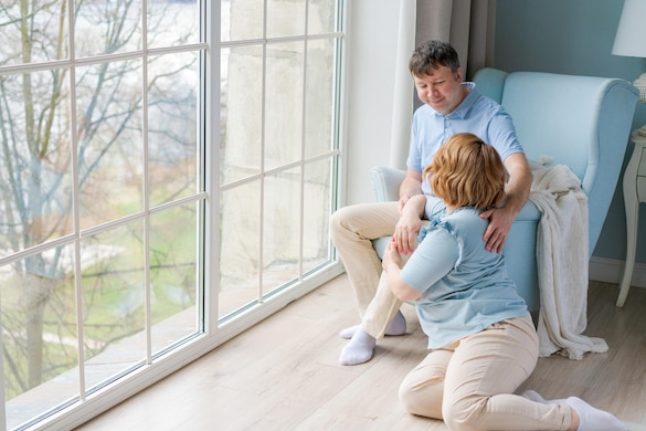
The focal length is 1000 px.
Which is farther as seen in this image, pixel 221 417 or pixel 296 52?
pixel 296 52

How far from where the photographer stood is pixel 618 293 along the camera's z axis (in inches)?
162

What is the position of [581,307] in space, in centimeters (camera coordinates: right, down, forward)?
(90, 32, 347)

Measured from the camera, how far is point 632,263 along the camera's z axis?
3.95 meters

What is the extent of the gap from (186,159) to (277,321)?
0.79 m

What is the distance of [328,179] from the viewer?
4.15 m

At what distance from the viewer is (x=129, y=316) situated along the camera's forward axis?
300 centimetres

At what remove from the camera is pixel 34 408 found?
2682 millimetres

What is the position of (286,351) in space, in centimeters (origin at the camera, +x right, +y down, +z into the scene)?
(-12, 46, 336)

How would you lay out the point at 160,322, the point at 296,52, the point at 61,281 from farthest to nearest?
1. the point at 296,52
2. the point at 160,322
3. the point at 61,281

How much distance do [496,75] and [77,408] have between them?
2.12 metres

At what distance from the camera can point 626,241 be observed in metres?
4.24

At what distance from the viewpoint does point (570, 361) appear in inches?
132

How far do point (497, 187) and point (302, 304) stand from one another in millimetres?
1262

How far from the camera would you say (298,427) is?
9.17 ft

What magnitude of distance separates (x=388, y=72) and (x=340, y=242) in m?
0.94

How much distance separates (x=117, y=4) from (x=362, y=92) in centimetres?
153

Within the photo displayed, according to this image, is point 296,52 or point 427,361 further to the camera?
point 296,52

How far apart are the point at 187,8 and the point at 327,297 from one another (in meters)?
1.37

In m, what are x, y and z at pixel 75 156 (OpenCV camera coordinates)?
(-0.66, -0.16, 2.68)

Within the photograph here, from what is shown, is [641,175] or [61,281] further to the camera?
[641,175]

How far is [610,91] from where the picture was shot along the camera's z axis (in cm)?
354

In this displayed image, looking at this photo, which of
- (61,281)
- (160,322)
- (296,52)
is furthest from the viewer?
(296,52)
